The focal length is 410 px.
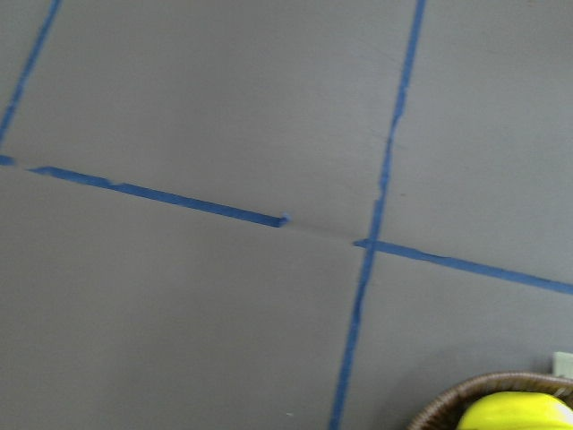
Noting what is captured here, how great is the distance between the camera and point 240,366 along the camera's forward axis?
0.38 m

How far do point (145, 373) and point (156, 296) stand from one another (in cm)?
6.8

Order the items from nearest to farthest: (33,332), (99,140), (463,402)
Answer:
(463,402) < (33,332) < (99,140)

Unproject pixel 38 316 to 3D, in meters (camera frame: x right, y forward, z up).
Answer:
(-0.233, 0.386, -0.096)

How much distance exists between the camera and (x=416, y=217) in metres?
0.42

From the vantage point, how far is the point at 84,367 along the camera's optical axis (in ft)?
1.24

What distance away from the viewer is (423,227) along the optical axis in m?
0.41

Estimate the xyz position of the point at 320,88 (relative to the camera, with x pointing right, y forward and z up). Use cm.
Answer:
(3.6, 44.4, 13.4)

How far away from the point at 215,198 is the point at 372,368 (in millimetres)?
221

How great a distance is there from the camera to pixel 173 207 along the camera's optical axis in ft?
1.35

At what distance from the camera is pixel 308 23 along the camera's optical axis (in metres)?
0.46

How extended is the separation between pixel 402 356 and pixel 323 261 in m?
0.11

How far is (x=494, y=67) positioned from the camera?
1.494 feet

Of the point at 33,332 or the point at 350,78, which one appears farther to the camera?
the point at 350,78

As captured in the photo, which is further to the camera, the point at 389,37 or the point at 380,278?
the point at 389,37

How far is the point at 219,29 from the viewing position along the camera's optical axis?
457 millimetres

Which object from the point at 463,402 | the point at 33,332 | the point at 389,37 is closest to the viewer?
the point at 463,402

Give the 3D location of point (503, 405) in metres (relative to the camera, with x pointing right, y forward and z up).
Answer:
(0.174, 0.333, -0.155)

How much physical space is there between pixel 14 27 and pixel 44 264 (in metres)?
0.27

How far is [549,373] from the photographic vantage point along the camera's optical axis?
1.266 feet

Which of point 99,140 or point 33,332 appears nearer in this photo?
point 33,332

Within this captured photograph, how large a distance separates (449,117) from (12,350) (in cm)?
48.6

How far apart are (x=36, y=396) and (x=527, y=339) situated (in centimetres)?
45.7
